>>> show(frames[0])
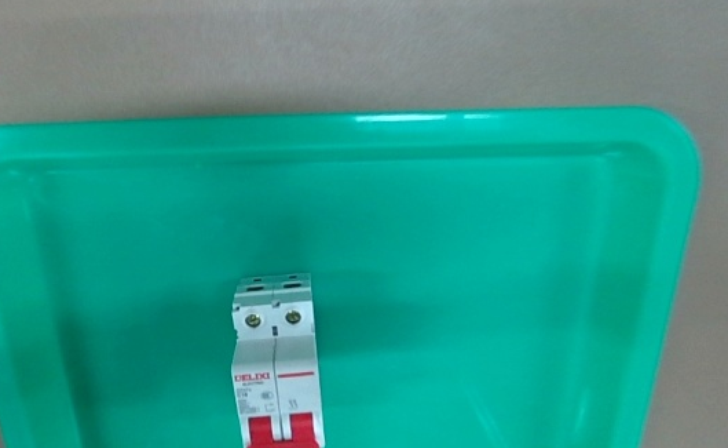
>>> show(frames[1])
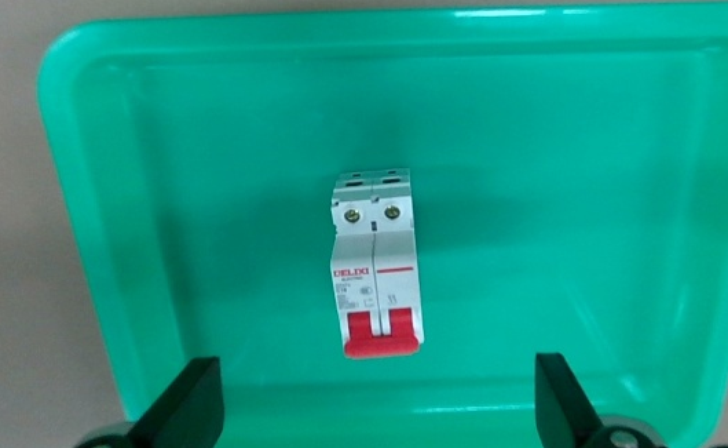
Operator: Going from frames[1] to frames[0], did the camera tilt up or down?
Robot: Up.
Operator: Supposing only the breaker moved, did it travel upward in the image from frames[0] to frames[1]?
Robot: Yes.
